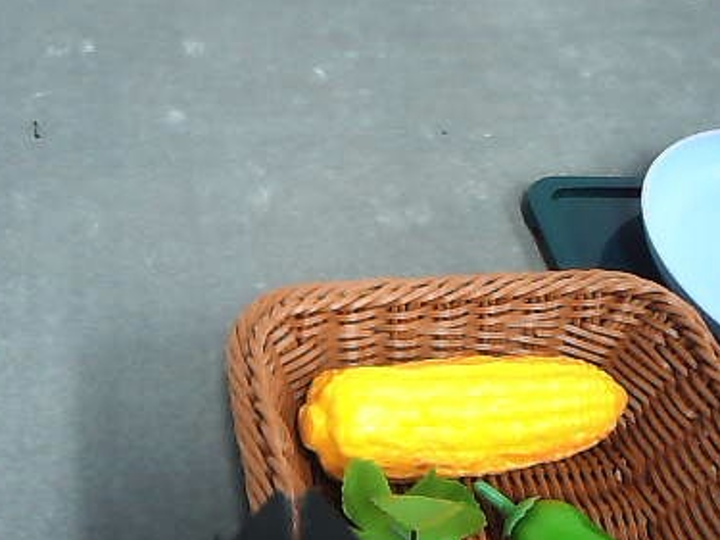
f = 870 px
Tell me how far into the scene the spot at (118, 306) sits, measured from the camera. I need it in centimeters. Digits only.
40.3
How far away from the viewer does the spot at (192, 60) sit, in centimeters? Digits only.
54.9
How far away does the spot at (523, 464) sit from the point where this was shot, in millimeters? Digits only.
341
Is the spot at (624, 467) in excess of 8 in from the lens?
yep
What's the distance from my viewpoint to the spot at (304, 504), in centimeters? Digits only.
12.0
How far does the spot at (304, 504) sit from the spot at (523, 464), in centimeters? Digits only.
23.6
